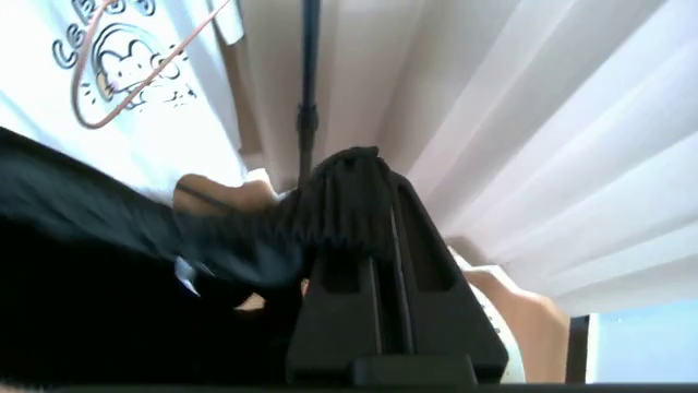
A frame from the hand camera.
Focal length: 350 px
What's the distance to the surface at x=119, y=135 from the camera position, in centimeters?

65.5 centimeters.

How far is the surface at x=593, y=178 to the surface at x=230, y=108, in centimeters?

79.6 centimeters.

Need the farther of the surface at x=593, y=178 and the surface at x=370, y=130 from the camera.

The surface at x=370, y=130.

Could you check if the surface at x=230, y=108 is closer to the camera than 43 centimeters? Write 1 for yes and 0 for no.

0

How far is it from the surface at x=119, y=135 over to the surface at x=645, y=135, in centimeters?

91.5 centimeters.

